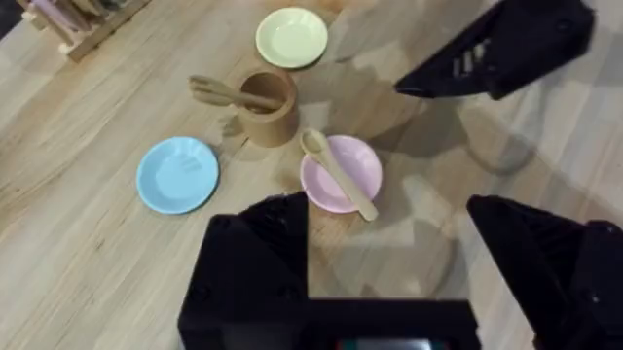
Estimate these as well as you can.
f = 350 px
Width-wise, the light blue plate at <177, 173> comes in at 3.1 in.
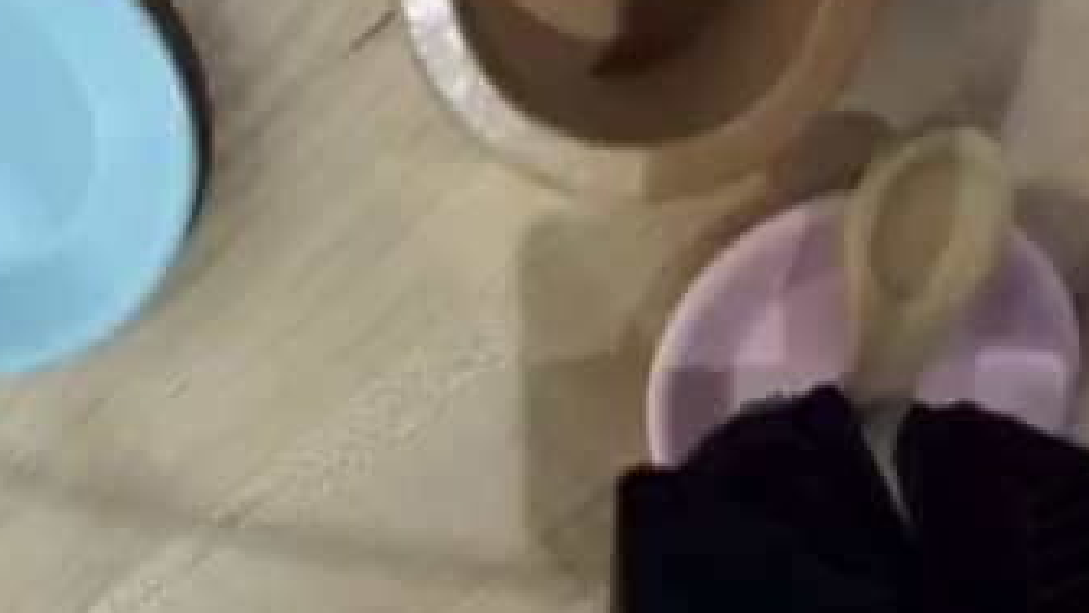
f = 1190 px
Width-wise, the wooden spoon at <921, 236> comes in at 1.0 in.
